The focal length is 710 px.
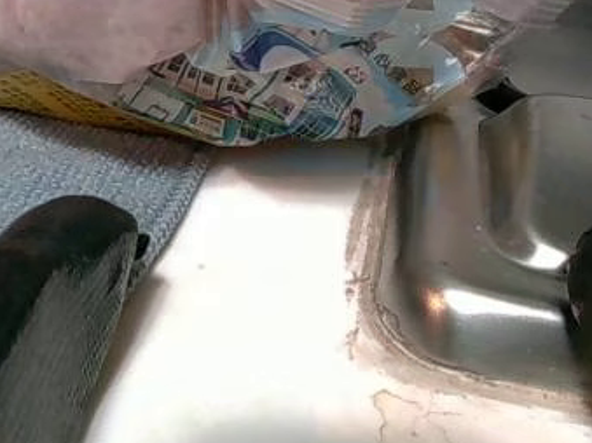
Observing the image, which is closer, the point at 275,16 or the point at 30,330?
the point at 30,330

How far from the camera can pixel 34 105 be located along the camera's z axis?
132 millimetres

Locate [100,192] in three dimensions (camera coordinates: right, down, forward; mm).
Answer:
(-34, -5, 124)

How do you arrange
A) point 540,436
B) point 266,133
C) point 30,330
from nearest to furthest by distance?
point 30,330 < point 540,436 < point 266,133

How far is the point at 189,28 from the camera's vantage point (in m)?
0.108

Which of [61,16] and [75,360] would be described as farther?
[61,16]

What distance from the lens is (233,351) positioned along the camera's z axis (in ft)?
0.344

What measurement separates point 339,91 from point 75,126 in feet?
0.171

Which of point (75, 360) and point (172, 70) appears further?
point (172, 70)

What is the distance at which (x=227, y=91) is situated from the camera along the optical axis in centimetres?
11.9

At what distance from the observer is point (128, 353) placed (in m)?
0.104

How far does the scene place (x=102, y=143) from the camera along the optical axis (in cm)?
13.4

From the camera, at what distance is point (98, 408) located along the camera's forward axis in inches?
3.77

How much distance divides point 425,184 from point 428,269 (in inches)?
0.85

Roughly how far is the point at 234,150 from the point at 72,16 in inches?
1.80

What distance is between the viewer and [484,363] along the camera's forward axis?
0.334 ft

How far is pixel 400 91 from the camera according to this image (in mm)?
127

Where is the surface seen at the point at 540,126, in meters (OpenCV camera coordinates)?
(0.046, -0.018, 0.131)

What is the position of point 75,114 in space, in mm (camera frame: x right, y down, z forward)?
(-41, -20, 133)

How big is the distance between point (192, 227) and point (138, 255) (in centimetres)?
1.4

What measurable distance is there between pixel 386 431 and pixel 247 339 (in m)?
0.025

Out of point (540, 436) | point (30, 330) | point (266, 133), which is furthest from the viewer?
point (266, 133)
